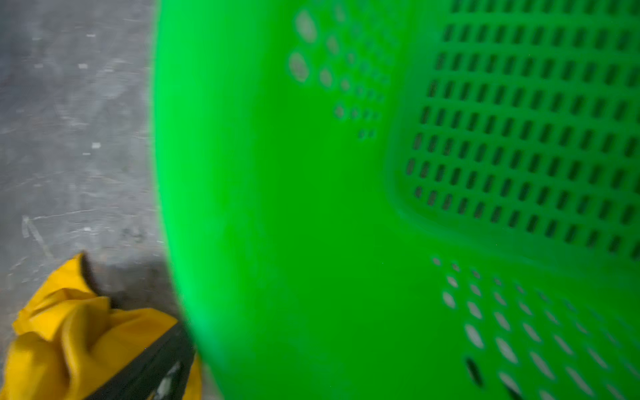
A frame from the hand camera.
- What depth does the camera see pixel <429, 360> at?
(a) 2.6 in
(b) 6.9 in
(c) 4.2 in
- a
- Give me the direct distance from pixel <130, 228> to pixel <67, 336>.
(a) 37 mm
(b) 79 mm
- b
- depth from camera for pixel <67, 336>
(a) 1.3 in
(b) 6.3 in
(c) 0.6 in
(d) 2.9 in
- b
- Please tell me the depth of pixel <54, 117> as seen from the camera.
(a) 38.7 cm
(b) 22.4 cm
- b
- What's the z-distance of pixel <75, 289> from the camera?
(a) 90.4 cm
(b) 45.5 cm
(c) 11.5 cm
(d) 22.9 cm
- d
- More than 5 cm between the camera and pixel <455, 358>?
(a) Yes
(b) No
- a
